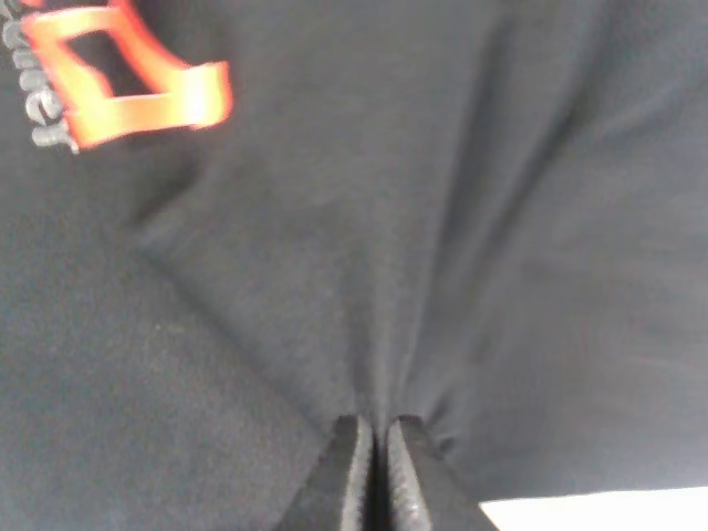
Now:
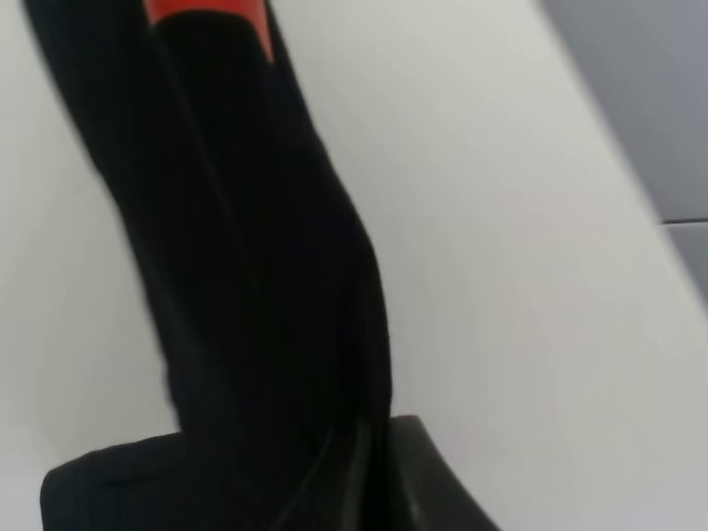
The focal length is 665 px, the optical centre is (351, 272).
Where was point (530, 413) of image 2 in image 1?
out of view
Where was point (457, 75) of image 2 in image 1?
out of view
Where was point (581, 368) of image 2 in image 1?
out of view
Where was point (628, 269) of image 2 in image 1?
out of view
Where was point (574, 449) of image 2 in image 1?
out of view
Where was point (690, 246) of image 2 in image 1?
out of view
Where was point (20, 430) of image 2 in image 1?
out of view
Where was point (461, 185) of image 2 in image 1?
out of view
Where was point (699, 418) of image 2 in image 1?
out of view
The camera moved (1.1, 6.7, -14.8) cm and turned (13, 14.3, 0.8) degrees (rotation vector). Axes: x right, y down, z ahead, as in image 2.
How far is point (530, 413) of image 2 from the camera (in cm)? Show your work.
Match in image 1: out of view, so can't triangulate
Estimated depth ≈ 43.2 cm
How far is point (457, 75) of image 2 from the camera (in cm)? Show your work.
Match in image 1: out of view, so can't triangulate
Estimated depth ≈ 40.1 cm
